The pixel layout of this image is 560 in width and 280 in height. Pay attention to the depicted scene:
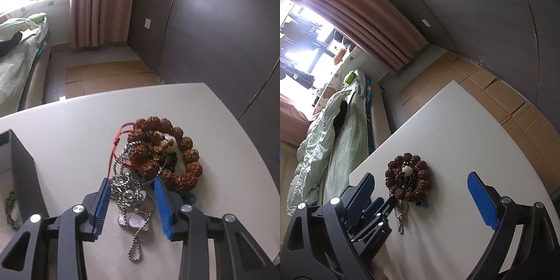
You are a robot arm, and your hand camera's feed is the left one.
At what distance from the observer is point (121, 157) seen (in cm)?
14.7

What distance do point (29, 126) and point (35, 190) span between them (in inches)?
4.16

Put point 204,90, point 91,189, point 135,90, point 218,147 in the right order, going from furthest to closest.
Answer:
point 204,90 → point 135,90 → point 218,147 → point 91,189

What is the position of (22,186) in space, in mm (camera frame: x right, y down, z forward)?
(-93, 36, 86)

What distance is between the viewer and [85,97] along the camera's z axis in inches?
8.44

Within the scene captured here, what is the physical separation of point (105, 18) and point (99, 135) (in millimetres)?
1446

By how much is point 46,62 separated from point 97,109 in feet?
3.316

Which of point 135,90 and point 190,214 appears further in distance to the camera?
point 135,90

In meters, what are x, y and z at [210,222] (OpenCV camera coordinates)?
(0.039, 0.045, 0.066)

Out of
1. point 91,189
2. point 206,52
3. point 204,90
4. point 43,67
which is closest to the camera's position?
point 91,189

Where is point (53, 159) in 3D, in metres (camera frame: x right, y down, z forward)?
(-0.100, 0.022, 0.149)

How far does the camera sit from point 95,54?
1.220 meters

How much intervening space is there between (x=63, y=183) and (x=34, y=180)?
3.2cm

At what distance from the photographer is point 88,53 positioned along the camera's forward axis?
122.2 cm

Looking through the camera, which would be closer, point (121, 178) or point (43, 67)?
point (121, 178)

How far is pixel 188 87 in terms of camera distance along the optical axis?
0.895ft

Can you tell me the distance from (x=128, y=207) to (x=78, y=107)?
0.498 ft

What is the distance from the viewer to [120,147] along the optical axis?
175 millimetres

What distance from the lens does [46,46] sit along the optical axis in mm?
772

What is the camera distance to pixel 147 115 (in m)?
0.211

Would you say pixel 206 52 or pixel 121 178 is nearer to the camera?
pixel 121 178

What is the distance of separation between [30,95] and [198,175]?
2.097 feet

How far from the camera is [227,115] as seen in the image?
0.245m
